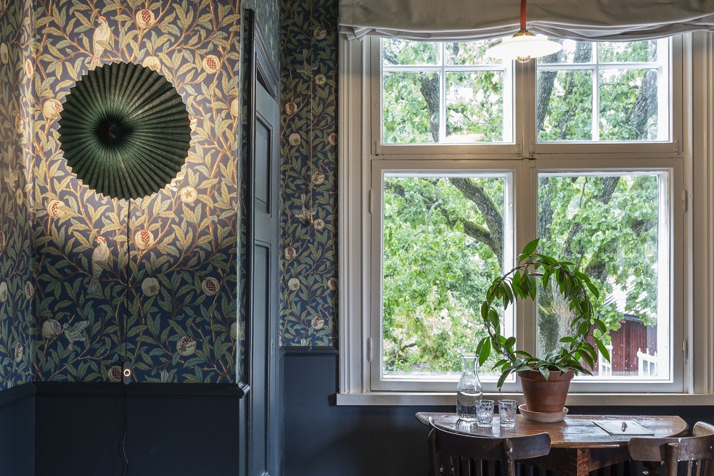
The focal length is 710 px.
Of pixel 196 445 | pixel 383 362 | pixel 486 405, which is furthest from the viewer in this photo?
pixel 383 362

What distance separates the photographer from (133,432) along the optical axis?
2386 millimetres

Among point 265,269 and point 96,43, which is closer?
point 96,43

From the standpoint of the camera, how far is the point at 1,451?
215 centimetres

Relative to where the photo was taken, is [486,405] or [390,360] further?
[390,360]

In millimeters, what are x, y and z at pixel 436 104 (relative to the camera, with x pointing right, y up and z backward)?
(392, 662, -3538)

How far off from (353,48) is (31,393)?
2.14 meters

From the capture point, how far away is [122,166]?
2383 millimetres

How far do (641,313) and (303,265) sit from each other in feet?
5.50

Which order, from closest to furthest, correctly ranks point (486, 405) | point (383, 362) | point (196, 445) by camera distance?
point (196, 445), point (486, 405), point (383, 362)

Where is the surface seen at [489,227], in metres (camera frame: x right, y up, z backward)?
(0.65, 0.05, -3.52)

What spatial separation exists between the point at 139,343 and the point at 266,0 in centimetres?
154

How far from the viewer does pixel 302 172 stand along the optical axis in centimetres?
348

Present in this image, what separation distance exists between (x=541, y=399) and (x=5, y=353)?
6.91ft

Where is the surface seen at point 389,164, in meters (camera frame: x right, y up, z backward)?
(0.16, 0.36, -3.48)

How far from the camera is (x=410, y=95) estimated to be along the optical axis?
355 cm

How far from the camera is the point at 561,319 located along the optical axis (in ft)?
11.4

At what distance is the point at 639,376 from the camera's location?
11.5 ft

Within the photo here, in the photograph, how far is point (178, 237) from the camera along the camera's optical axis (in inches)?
94.1

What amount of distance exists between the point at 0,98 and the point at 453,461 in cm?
223

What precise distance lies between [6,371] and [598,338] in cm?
259

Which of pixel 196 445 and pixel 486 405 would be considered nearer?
pixel 196 445

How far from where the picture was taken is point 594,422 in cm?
303
